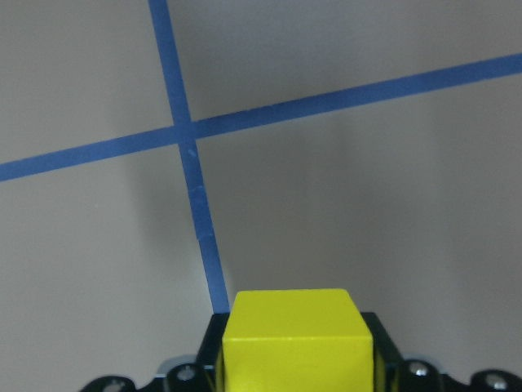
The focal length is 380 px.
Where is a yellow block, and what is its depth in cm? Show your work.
Pixel: (292, 340)
Edge pixels: (223, 340), (372, 340)
Apparent size = 372 - 223 = 149 px
Physical size ≈ 5.1 cm
Distance = focal length × physical size / apparent size = 380 × 5.1 / 149 = 13.0 cm
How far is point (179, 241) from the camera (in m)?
0.213
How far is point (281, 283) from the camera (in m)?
0.218
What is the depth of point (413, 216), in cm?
21.0
